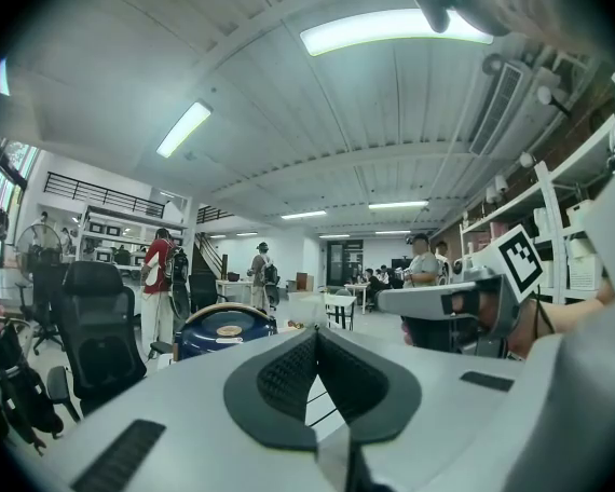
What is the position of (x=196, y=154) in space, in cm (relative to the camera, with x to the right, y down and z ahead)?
(-180.9, -148.9, 219.5)

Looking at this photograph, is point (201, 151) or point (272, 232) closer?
point (201, 151)

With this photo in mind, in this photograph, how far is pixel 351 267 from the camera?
519.2 centimetres

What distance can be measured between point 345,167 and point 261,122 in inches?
53.78

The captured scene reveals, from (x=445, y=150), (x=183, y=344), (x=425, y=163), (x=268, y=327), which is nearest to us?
(x=183, y=344)

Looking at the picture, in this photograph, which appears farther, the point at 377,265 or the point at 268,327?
the point at 377,265

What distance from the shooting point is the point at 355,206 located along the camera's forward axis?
4.17 metres

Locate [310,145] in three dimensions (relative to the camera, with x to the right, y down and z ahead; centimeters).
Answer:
(2.7, -144.7, 212.8)

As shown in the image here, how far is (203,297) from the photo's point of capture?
234.9 centimetres

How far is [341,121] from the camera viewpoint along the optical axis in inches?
65.15

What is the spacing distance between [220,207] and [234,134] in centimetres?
244.0

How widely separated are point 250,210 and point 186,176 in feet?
6.84

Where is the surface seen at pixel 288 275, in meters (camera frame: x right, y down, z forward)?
(-0.603, 0.939, 5.087)

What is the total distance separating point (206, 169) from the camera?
8.757 feet

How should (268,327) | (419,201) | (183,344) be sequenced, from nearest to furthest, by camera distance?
(183,344), (268,327), (419,201)

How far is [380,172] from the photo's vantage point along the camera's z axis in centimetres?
259.3

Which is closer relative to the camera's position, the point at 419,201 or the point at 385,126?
the point at 385,126

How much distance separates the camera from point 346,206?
423.8cm

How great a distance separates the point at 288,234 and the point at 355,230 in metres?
2.13

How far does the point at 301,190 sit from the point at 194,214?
2478mm

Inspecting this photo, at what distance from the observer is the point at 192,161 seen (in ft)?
7.73

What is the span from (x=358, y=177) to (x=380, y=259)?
10.201ft

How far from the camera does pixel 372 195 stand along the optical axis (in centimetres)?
356.5
